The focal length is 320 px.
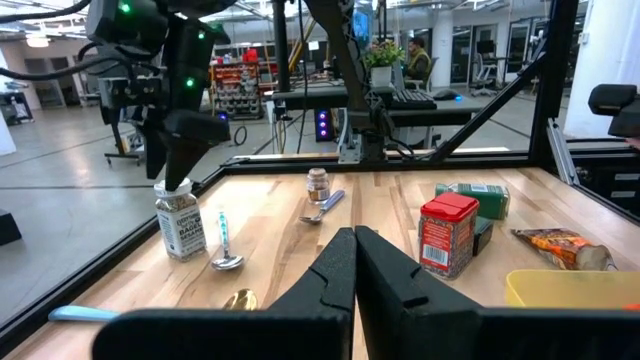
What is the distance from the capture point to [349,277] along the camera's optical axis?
2.78 inches

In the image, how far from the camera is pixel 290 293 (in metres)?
0.064

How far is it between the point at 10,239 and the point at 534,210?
3.238 meters

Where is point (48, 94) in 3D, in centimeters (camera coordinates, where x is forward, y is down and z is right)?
(546.3, -151.1, -468.2)

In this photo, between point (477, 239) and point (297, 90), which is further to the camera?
point (297, 90)

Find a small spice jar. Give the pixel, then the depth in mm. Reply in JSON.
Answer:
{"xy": [181, 229], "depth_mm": 434}

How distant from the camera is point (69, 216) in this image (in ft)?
8.963

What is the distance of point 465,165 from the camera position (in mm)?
732

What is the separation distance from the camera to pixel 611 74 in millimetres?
3363

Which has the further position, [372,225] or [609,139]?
[609,139]

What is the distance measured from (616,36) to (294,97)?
152.12 inches

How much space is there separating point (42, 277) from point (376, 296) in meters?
2.560

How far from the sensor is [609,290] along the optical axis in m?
0.264

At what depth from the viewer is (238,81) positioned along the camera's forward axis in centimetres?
477.9

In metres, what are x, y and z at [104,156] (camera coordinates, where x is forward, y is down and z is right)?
(4.594, -0.381, -3.127)

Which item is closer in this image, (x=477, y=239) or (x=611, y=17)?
(x=477, y=239)

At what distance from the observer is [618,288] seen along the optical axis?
0.863 feet

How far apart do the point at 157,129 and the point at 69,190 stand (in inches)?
149.98
